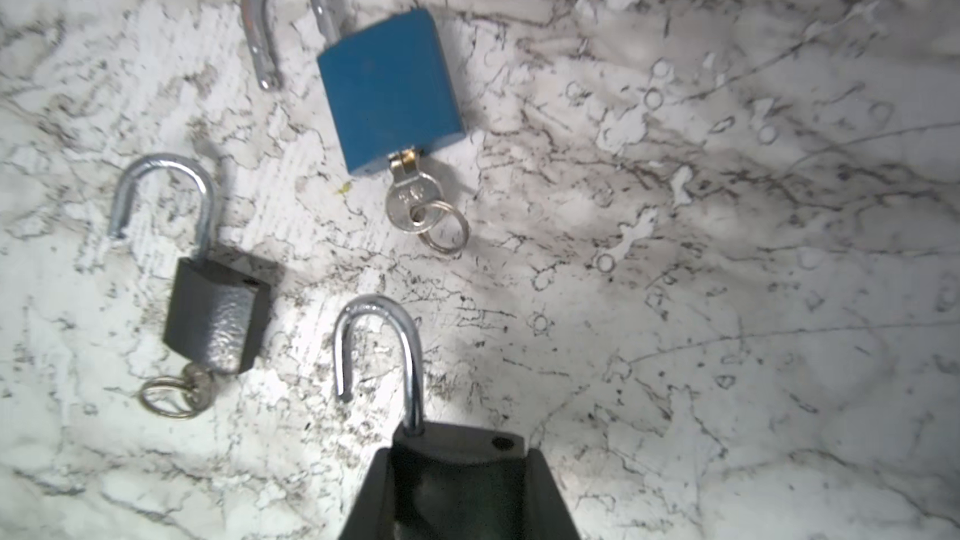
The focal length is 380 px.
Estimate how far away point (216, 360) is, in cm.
12.2
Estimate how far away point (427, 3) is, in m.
0.119
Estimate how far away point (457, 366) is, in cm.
12.5
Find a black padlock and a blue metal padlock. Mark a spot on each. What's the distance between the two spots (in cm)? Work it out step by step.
Black padlock: pixel (217, 313), depth ≈ 12.1 cm
Blue metal padlock: pixel (384, 69), depth ≈ 10.8 cm
Difference across the image ≈ 8.7 cm
Depth difference = 12.1 − 10.8 = 1.3 cm
Total distance = √(difference across the image² + depth difference²) = √(8.7² + 1.3²) = 8.8 cm
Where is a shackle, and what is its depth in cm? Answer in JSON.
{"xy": [414, 412], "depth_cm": 9.2}
